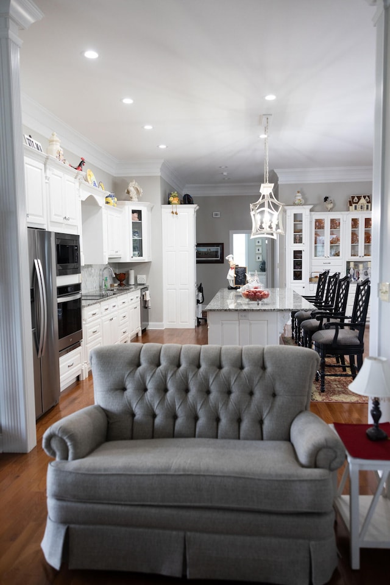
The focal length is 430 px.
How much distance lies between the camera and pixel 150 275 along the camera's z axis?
7.97 meters

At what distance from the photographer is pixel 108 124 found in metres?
5.38

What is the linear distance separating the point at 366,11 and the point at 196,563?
3523 mm

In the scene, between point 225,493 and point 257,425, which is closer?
point 225,493

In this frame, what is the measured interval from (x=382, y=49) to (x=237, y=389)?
213 cm

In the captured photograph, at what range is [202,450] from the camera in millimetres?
2051

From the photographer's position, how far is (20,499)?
248 cm

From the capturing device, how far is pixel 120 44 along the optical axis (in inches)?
133

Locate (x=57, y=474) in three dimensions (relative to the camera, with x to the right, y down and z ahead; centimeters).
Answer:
(-61, 80, 190)

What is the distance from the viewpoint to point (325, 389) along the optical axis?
4.45 meters

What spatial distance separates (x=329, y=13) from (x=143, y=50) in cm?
144

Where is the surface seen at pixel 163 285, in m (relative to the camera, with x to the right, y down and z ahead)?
(-0.59, -0.13, 7.99)

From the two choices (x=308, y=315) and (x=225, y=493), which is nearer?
(x=225, y=493)

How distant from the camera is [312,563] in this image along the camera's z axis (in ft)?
5.75

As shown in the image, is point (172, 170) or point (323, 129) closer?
point (323, 129)

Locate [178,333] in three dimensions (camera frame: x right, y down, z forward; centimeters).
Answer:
(-29, 72, 754)

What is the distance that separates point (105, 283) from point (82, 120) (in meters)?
2.66

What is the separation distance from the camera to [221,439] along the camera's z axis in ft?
7.34

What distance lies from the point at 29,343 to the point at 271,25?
9.57 ft

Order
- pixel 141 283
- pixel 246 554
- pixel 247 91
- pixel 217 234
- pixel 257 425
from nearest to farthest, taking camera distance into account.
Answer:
pixel 246 554 < pixel 257 425 < pixel 247 91 < pixel 141 283 < pixel 217 234

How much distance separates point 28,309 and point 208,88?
2.78 m

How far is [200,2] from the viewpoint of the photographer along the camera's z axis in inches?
112

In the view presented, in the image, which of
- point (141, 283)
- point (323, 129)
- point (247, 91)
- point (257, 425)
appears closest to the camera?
point (257, 425)
